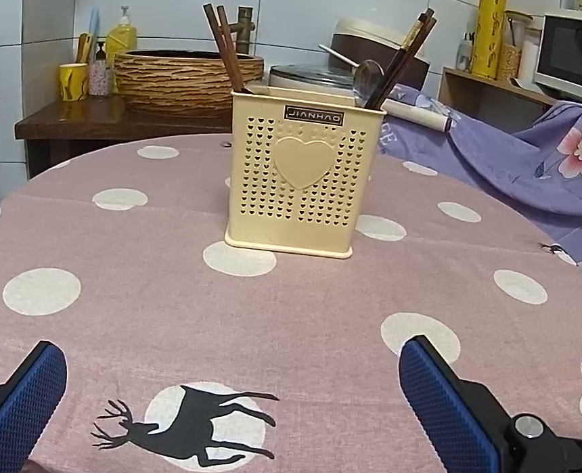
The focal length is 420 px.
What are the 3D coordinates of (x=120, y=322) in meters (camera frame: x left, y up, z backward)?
(0.129, -0.067, -0.294)

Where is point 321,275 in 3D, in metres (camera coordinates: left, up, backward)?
(-0.029, -0.038, -0.401)

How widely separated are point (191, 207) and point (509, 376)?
39.4 cm

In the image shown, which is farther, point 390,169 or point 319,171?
point 390,169

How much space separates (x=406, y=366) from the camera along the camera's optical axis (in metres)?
0.11

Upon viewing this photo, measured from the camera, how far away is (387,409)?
0.26 m

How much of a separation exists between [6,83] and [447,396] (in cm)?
106.6

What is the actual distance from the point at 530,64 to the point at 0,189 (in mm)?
1588

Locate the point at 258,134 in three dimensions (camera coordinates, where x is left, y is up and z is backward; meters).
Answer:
(0.029, 0.093, -0.372)

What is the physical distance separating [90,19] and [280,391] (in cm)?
128.4

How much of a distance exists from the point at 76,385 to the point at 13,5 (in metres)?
0.93

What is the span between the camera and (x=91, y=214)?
1.446ft

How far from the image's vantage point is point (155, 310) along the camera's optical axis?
0.32 meters

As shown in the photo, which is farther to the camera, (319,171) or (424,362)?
(319,171)

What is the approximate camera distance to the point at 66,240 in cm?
38.4

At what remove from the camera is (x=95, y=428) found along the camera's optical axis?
20.7cm

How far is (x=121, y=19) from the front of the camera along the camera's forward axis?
1.08 m

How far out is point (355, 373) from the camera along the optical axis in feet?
0.94

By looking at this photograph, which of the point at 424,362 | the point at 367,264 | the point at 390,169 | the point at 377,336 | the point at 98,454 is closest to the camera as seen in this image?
the point at 424,362

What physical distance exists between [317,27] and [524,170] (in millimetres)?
800

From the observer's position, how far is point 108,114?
892 mm

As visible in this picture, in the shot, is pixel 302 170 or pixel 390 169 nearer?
pixel 302 170

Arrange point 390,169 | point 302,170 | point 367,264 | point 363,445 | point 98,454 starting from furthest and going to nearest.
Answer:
point 390,169
point 367,264
point 302,170
point 363,445
point 98,454
